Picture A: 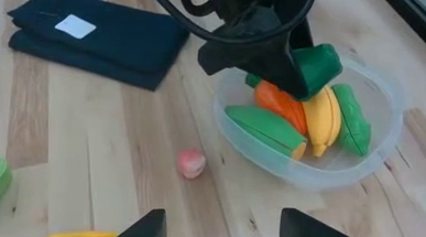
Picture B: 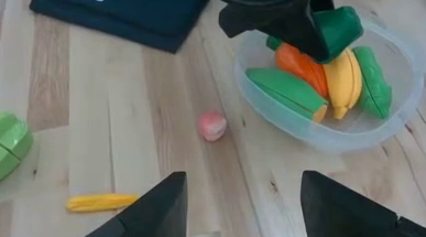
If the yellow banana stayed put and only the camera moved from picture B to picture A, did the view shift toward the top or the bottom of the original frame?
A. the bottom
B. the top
B. the top
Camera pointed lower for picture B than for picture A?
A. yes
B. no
A. yes
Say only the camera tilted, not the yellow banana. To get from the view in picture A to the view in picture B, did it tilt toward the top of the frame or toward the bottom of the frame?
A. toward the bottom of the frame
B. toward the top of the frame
A. toward the bottom of the frame
